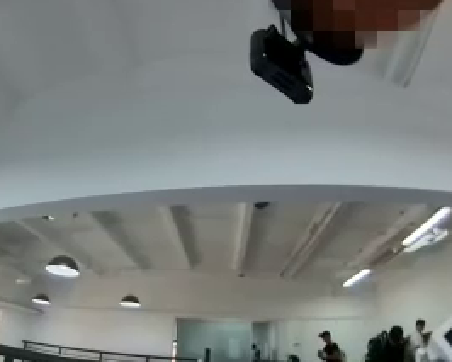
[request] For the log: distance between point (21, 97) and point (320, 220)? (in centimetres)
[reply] Close to 497.7 cm.
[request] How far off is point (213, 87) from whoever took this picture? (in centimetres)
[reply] Roughly 239.6 cm from the viewpoint.
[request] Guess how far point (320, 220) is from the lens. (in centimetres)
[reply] That's 475.0 cm.
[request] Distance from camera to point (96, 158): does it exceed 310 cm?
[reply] No.
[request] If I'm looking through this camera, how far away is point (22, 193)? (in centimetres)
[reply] Close to 177.8 cm.
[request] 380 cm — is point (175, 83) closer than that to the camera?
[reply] Yes.
